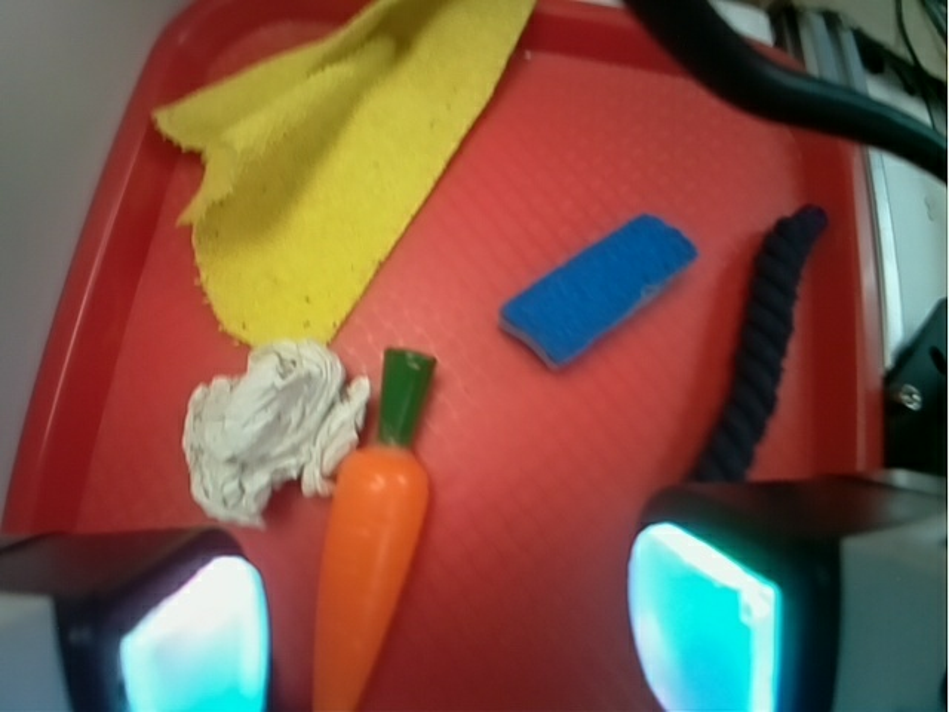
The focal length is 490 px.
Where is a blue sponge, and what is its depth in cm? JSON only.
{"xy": [590, 292], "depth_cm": 16.9}
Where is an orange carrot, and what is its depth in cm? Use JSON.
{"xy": [380, 500], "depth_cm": 14.9}
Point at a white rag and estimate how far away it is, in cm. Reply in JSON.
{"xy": [278, 423], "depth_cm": 14.0}
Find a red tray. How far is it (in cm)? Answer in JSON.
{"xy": [595, 137], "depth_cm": 20.5}
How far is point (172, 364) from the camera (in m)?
0.181
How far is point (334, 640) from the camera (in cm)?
14.8
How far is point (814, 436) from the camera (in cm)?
18.3
